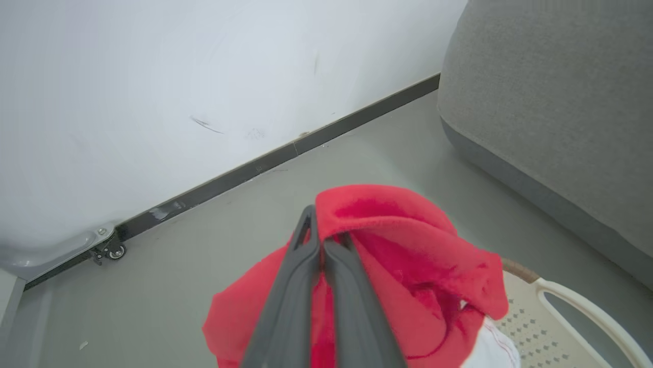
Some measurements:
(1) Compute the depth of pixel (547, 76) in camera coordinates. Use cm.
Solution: Its depth is about 27.7cm.
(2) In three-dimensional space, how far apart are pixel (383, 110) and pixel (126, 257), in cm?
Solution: Roughly 74.8cm in a straight line.
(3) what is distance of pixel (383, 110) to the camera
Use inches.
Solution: The depth is 28.0in.
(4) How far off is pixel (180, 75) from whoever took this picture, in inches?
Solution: Roughly 17.9in from the viewpoint.
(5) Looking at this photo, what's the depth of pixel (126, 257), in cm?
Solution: Somewhere near 56.3cm.
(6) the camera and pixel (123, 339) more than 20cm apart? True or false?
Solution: True
